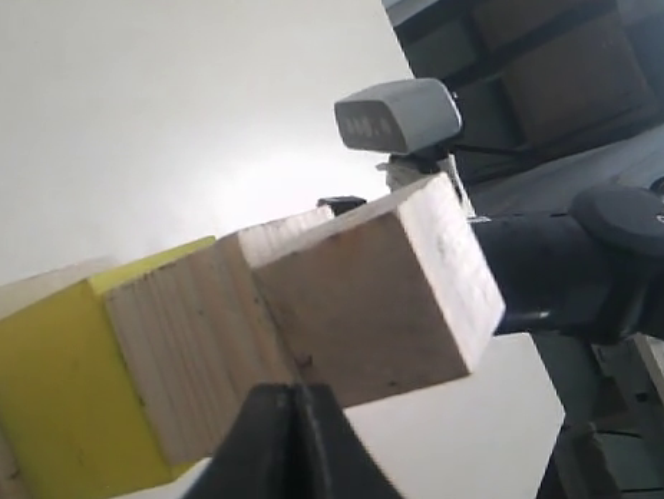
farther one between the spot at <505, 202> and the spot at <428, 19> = the spot at <505, 202>
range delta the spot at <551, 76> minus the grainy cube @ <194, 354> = 3.40 m
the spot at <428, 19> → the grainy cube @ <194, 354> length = 1.87 m
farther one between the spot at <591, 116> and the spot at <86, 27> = the spot at <591, 116>
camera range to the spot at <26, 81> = 0.38 m
